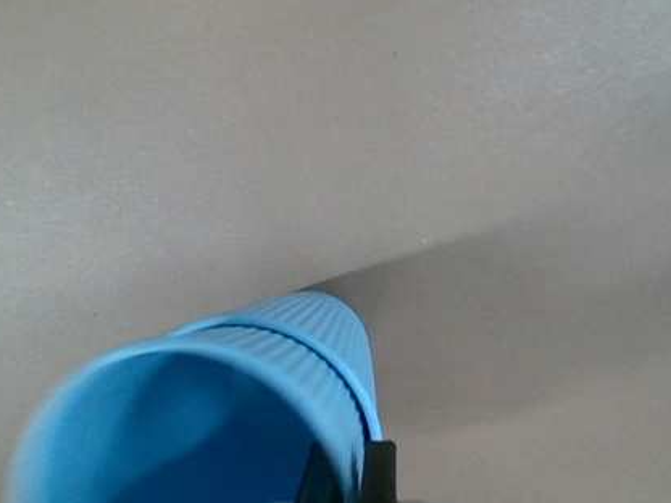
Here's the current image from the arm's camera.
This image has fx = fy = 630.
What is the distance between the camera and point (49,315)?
30.6 cm
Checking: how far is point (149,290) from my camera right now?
29.7 cm
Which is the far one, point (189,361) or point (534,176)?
Point (534,176)
